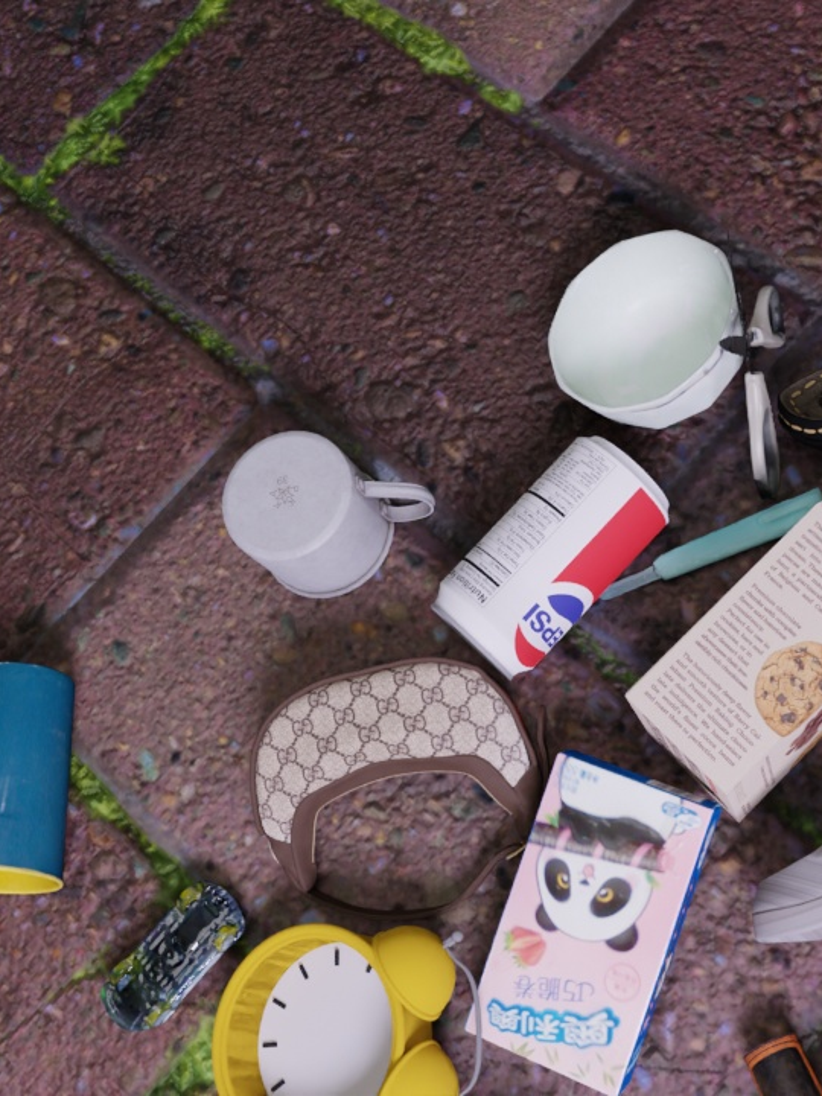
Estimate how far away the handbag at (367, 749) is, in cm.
76.8
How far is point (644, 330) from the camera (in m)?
0.78
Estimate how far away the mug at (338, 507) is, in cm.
81.8
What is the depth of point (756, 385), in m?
0.76
